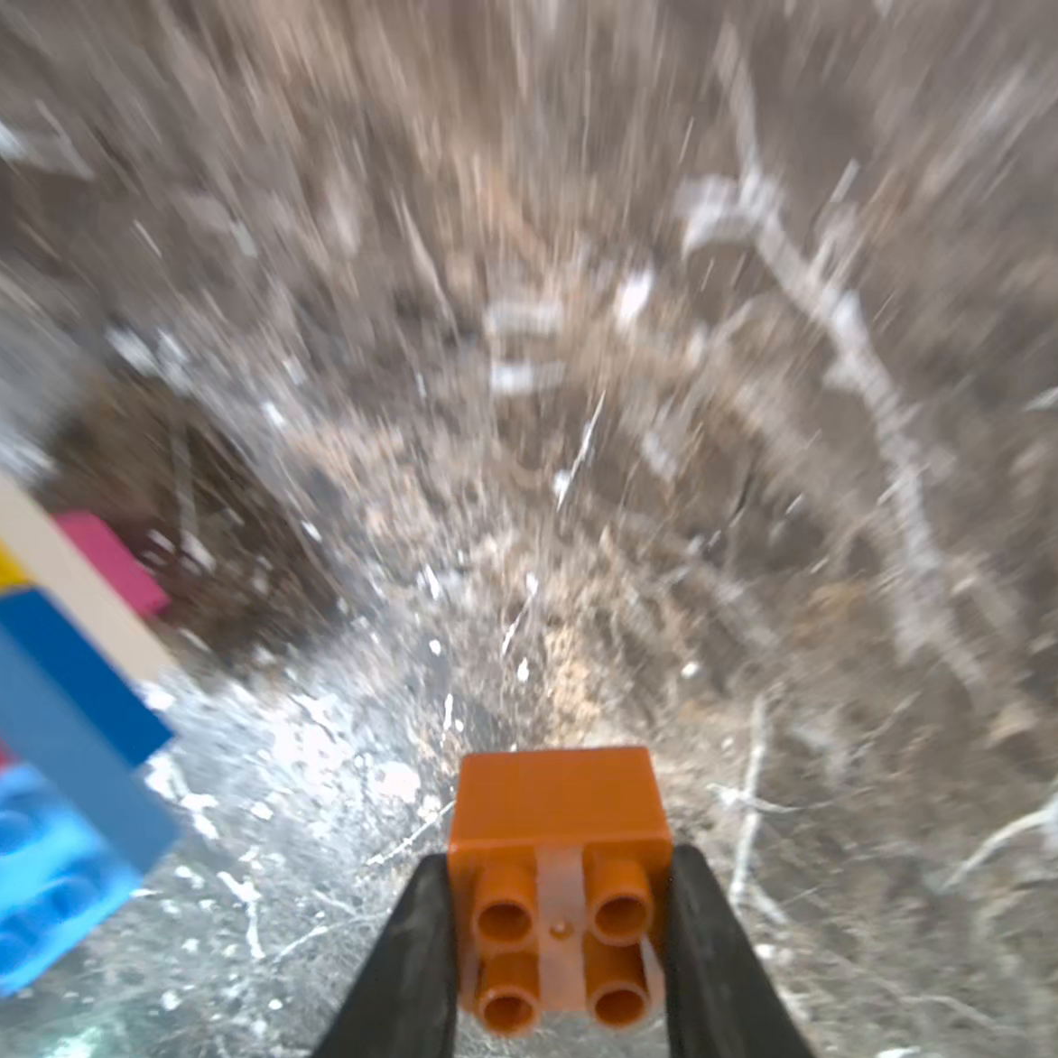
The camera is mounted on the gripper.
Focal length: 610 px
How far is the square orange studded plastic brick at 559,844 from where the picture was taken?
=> Somewhere near 8.6 centimetres.
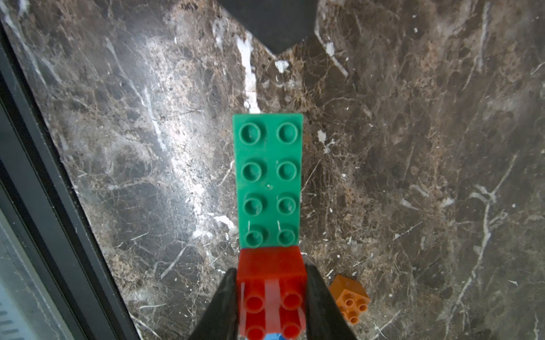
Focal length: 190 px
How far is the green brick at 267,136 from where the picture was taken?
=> Somewhere near 8.4 centimetres.
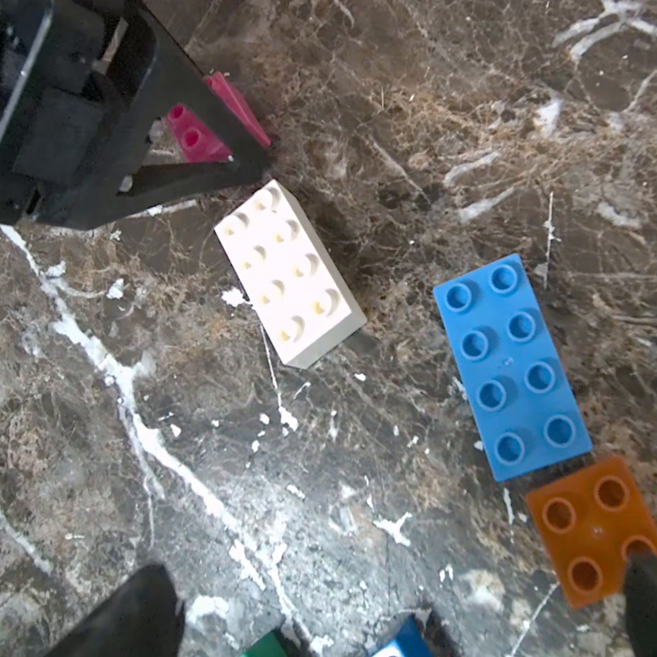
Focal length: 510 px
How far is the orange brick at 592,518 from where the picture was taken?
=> Somewhere near 15.2 centimetres.
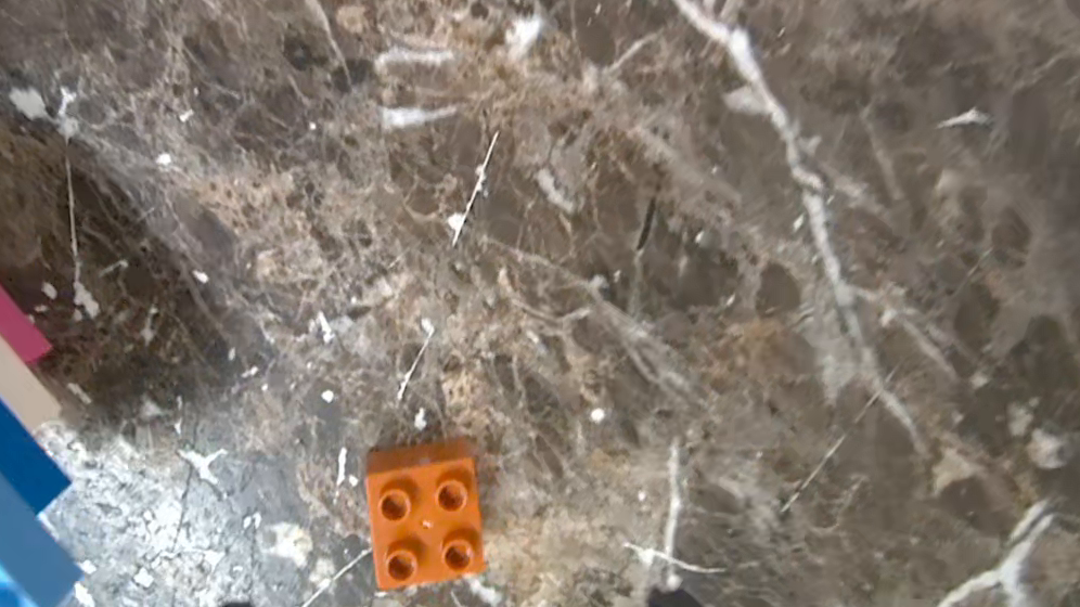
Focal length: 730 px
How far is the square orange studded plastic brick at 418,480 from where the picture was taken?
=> Somewhere near 20.9 centimetres.
